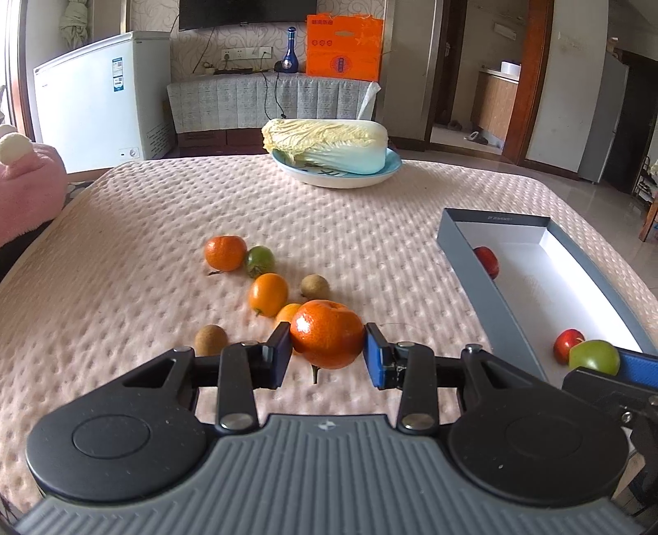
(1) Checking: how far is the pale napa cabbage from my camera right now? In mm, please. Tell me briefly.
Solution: Estimated at 422 millimetres.
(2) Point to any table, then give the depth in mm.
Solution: (143, 230), 318 millimetres
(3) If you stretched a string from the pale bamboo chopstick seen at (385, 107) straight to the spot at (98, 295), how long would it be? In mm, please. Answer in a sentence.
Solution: This photo doesn't show any pale bamboo chopstick.
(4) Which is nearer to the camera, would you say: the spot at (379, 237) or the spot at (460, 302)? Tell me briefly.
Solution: Closer: the spot at (460, 302)
